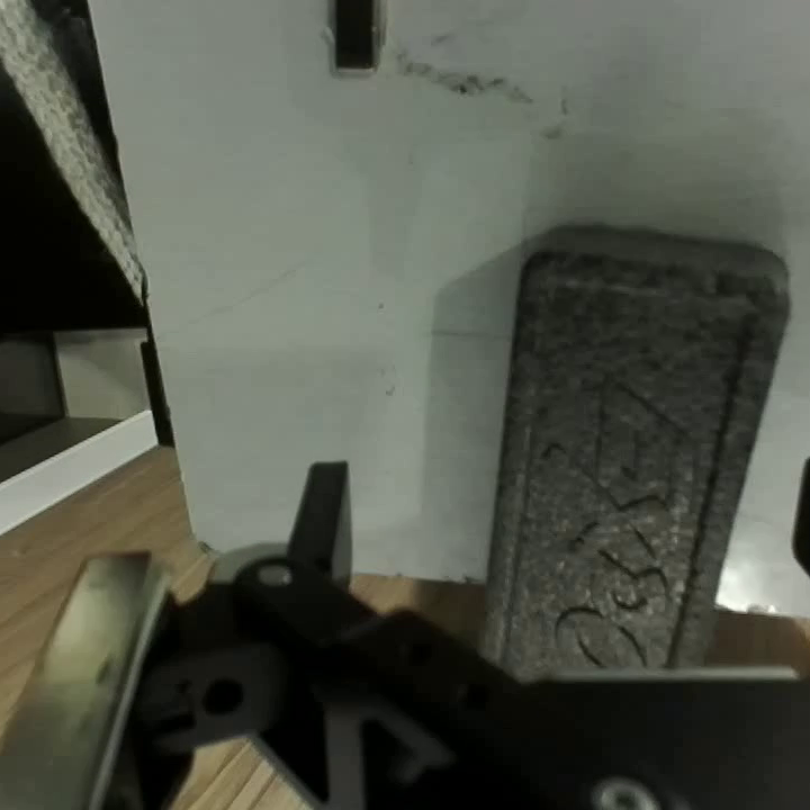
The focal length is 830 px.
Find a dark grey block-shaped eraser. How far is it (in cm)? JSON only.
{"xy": [628, 428], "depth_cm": 16.8}
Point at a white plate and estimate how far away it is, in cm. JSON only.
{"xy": [296, 371], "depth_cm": 22.1}
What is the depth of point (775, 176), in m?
0.17
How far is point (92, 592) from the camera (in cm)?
10.5
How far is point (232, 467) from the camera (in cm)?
23.8
